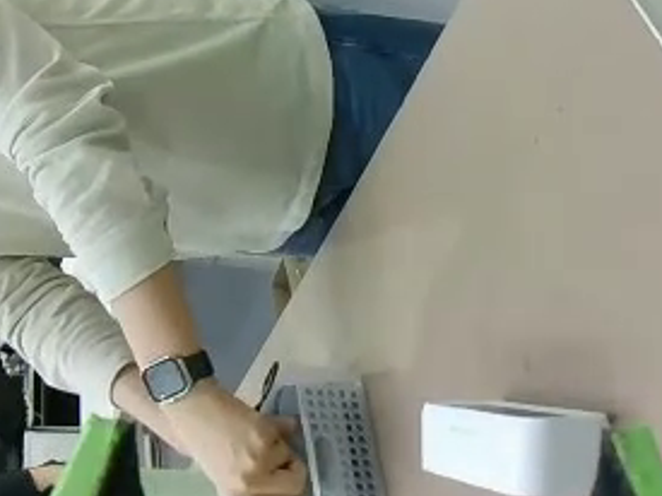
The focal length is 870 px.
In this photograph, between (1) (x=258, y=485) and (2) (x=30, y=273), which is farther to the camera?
(2) (x=30, y=273)

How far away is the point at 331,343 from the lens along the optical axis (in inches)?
36.43

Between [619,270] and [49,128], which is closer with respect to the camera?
[619,270]

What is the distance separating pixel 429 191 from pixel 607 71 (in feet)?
0.78

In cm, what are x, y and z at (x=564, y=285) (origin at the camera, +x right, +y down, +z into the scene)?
(15.8, 2.7, 57.4)

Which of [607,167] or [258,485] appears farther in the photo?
[258,485]

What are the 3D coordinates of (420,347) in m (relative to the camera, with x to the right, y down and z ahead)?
(0.077, 0.087, 0.744)

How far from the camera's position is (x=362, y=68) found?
102.0cm

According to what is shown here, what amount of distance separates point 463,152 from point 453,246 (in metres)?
0.08

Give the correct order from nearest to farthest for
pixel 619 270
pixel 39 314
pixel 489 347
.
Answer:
pixel 619 270 < pixel 489 347 < pixel 39 314

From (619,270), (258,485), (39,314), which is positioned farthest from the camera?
(39,314)

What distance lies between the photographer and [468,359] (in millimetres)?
675

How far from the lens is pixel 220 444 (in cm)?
75.1

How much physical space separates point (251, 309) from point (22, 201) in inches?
100.85

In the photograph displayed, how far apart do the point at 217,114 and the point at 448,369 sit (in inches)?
16.69

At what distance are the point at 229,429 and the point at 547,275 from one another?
32.0 cm

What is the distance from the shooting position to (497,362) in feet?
2.10

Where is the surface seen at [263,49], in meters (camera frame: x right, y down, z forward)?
(-0.077, -0.227, 0.973)

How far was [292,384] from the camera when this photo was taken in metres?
0.82

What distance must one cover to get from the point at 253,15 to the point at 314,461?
51.1cm

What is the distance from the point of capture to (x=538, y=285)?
23.55 inches

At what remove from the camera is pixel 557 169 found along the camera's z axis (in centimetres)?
58.7

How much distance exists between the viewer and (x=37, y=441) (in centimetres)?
463.2
